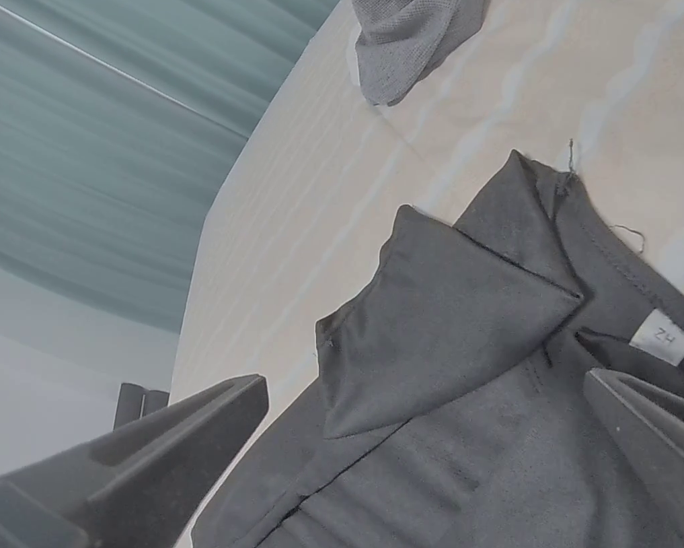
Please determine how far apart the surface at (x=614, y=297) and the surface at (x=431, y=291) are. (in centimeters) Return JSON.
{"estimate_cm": 10.2}
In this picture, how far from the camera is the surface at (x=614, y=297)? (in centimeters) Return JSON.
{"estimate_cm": 11.1}
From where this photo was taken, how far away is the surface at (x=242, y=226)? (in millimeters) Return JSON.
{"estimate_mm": 750}
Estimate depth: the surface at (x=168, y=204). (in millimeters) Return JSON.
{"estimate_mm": 1826}
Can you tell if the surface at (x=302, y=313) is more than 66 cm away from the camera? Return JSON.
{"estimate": false}
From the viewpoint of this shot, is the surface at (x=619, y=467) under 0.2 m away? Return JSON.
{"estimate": true}
